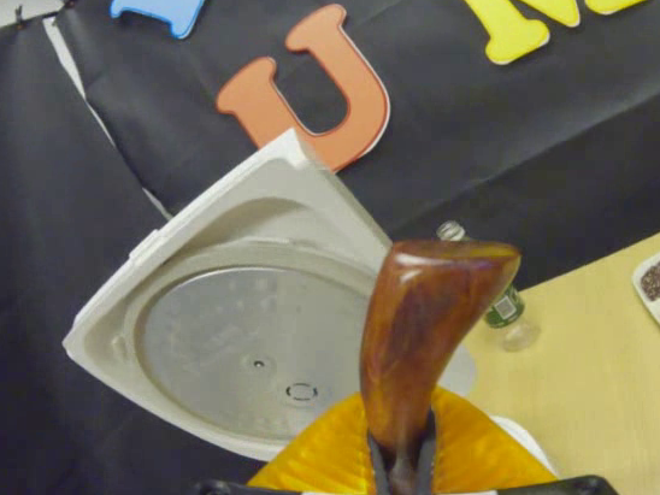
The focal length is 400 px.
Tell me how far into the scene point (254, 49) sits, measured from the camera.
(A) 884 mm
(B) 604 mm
B
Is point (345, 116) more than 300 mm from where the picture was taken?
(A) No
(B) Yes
B
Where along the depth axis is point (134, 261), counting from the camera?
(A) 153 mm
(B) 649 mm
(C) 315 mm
A
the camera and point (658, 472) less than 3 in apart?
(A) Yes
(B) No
B
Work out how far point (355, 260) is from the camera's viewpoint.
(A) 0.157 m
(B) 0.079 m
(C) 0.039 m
A
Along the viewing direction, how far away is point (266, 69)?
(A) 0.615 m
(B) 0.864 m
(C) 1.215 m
A
